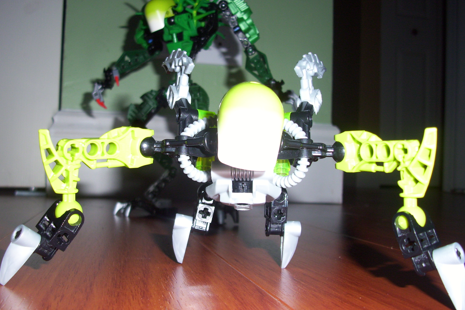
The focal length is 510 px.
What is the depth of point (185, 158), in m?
0.240
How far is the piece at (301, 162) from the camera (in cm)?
24.3
